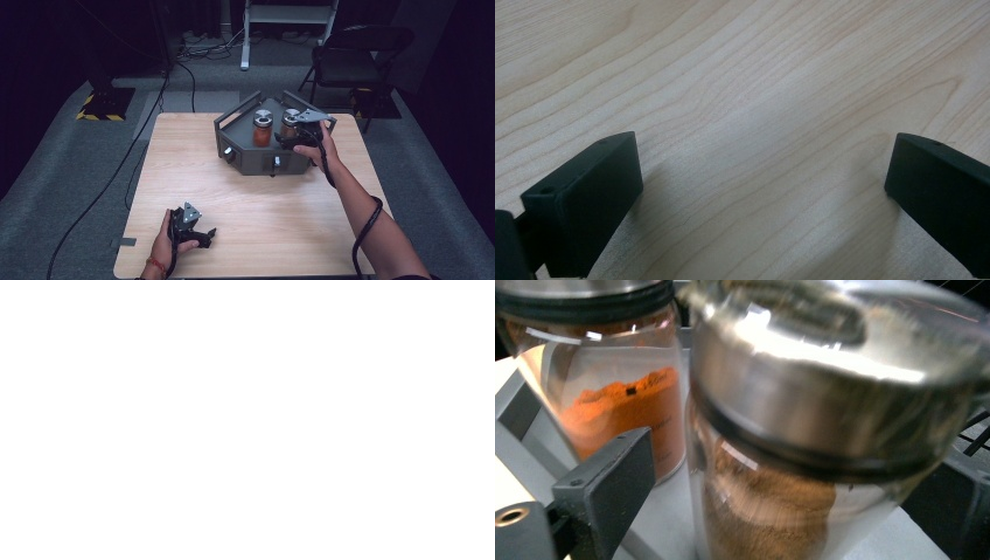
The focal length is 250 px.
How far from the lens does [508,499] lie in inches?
8.62

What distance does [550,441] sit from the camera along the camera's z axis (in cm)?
26.1

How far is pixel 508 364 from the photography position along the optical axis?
13.47 inches
